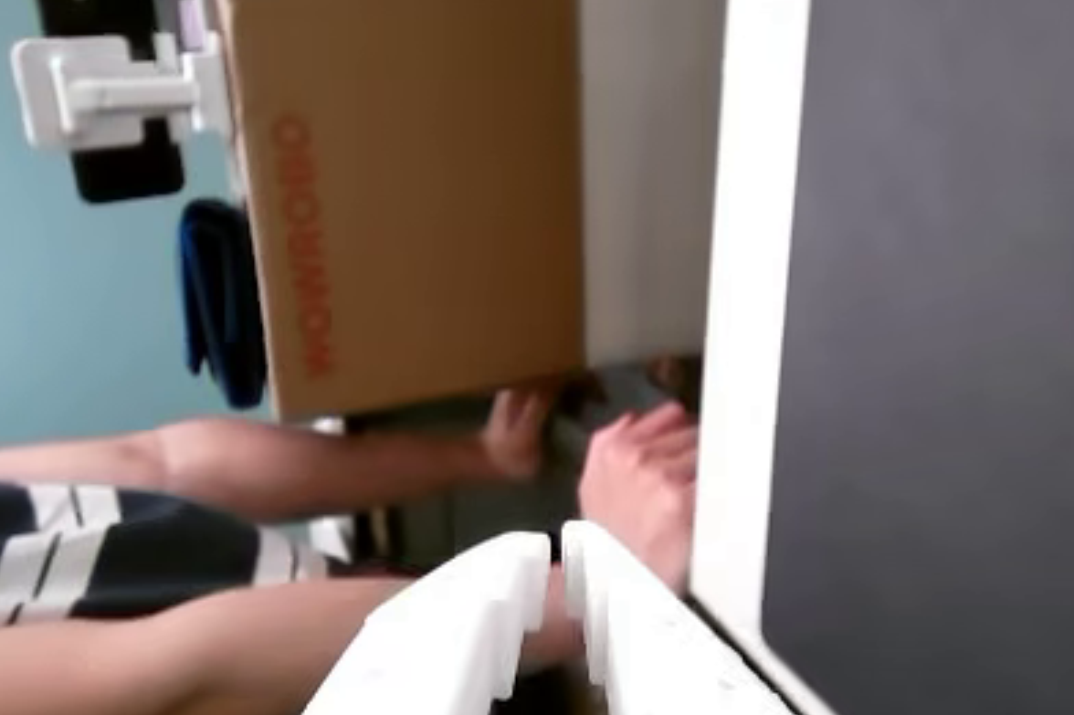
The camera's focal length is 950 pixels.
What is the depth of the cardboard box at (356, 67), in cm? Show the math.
True size ≈ 26.3 cm
Edges: (235, 71), (577, 61)
Apparent size = √((577 - 235)² + (71 - 61)²) = 342 px
Depth = focal length × true size / apparent size = 950 × 26.3 / 342 = 73.1 cm
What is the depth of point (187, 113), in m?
0.72
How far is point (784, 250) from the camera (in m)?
0.42
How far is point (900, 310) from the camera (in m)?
0.35
